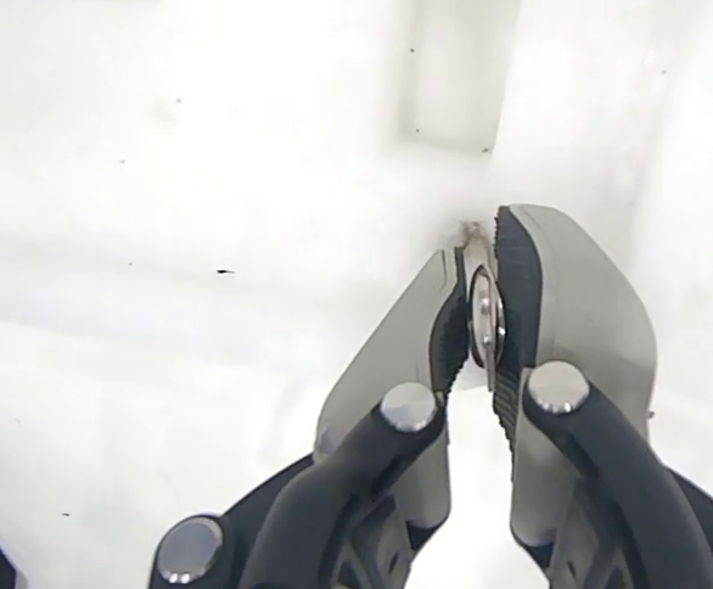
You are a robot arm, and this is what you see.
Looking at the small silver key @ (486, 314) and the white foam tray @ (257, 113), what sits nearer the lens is the small silver key.
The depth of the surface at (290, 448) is 22.4 centimetres.
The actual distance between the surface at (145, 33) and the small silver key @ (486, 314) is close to 10.0 centimetres.
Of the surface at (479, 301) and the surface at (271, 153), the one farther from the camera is the surface at (271, 153).
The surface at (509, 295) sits 10.3 centimetres from the camera.
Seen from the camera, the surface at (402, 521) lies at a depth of 8.5 centimetres.
